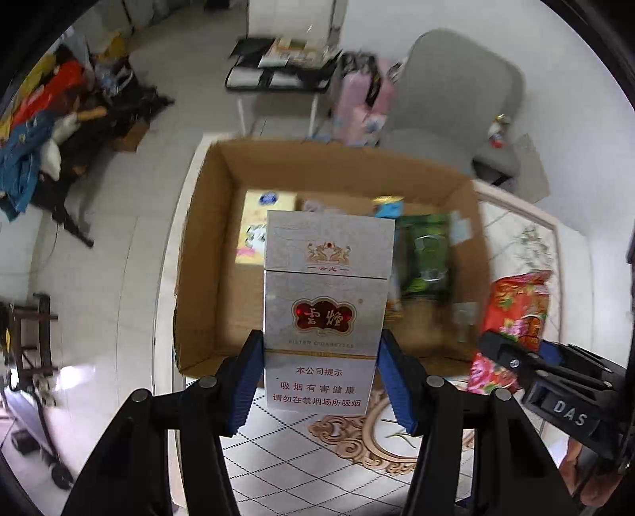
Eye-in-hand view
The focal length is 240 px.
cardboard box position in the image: (x=206, y=254)
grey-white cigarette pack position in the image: (x=326, y=302)
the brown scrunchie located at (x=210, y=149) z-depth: Not found.
